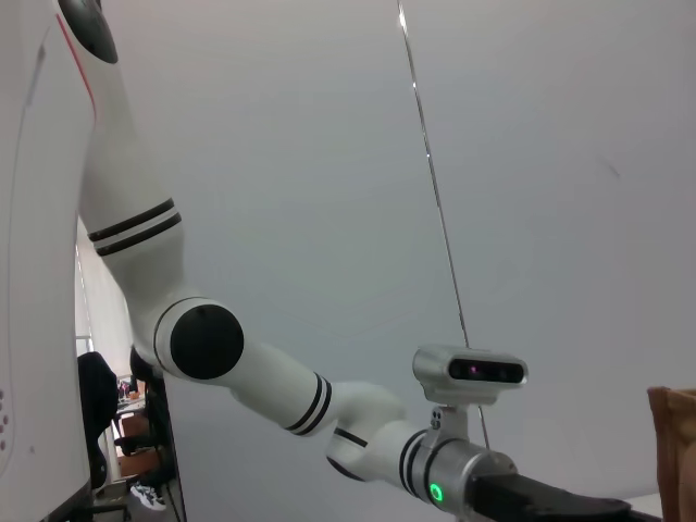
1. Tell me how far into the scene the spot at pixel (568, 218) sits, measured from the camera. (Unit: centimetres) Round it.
Approx. 87 centimetres.
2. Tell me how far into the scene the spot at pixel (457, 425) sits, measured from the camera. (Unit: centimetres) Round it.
Approx. 53 centimetres.
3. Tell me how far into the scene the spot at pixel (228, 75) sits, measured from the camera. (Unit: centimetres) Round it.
Approx. 84 centimetres.
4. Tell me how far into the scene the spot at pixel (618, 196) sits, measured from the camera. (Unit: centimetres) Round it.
Approx. 87 centimetres.
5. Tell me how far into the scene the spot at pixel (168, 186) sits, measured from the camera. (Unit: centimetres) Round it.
Approx. 83 centimetres.
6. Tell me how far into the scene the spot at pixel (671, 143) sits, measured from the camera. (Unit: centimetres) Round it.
Approx. 87 centimetres.
